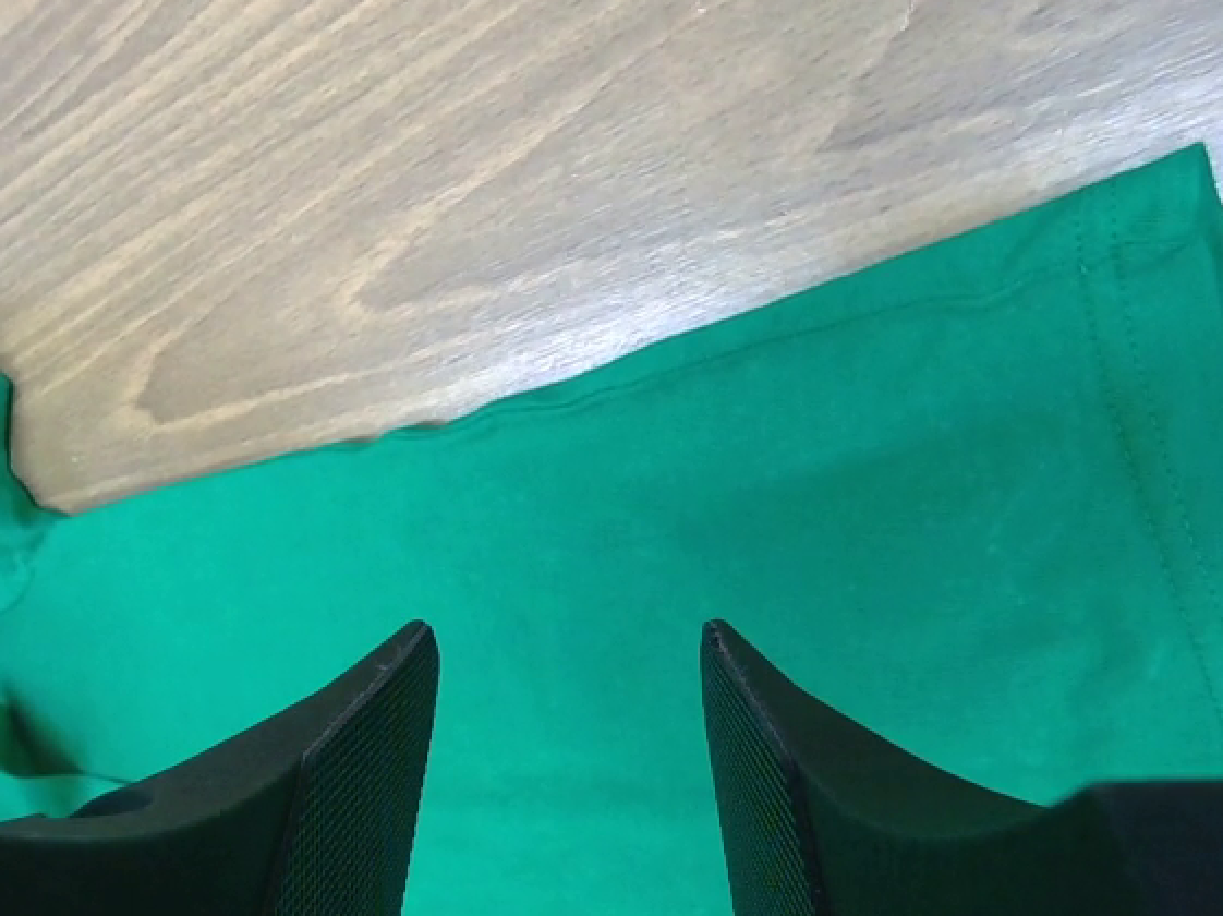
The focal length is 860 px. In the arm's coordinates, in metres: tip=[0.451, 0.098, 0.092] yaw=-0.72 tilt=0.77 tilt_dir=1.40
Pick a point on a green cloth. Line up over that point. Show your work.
Green cloth: at (973, 476)
Going straight down, the gripper lands at: (711, 540)
Gap right in the picture ~ 0.059 m
Gap up in the picture ~ 0.020 m
Picture right, in the arm's axes = (cos(yaw), sin(yaw)) = (cos(-0.72), sin(-0.72)) = (0.752, -0.659)
Picture up, in the arm's axes = (-sin(yaw), cos(yaw)) = (0.659, 0.752)
Move = gap right * picture right + gap up * picture up = 0.059 * (0.752, -0.659) + 0.020 * (0.659, 0.752) = (0.058, -0.024) m
Goal = tip + move = (0.451, 0.098) + (0.058, -0.024) = (0.509, 0.074) m
Length of the move = sqrt(0.058**2 + (-0.024)**2) = 0.063 m
Already lined up (within 0.02 m)? 0.063 >= 0.02, so no
